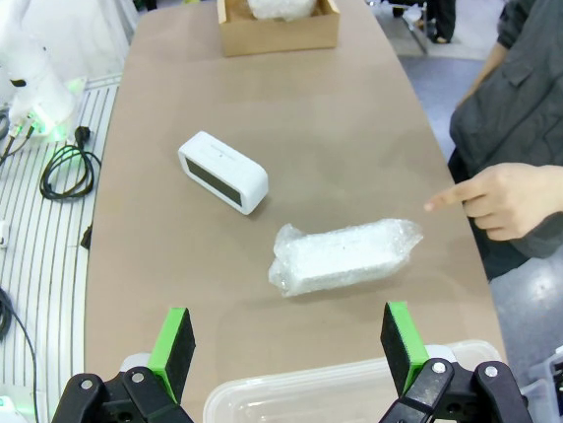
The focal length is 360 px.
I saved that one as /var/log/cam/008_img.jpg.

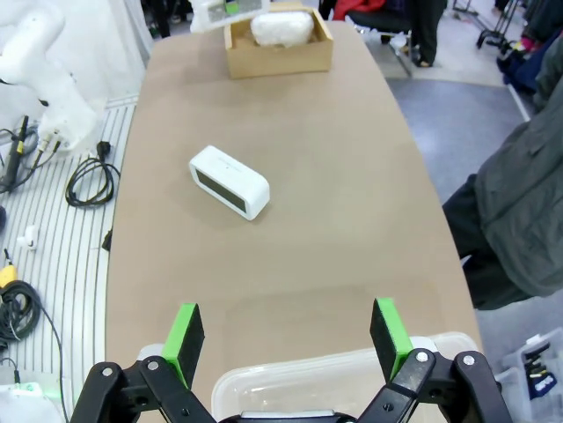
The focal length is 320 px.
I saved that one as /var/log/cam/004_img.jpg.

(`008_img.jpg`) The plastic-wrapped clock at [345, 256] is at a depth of 41.9 centimeters.
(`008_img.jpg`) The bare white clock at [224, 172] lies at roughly 48.2 centimeters from the camera.
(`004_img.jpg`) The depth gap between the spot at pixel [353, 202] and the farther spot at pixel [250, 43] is 22.3 centimeters.
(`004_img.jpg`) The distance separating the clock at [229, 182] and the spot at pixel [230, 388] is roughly 29.4 centimeters.
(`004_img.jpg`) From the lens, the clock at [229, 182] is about 48.2 centimeters away.
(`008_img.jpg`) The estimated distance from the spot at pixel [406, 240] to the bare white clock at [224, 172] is 25.5 centimeters.
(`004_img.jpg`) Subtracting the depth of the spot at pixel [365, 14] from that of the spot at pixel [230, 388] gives -142.5 centimeters.
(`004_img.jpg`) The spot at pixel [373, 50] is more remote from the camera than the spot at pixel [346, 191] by 168.1 centimeters.
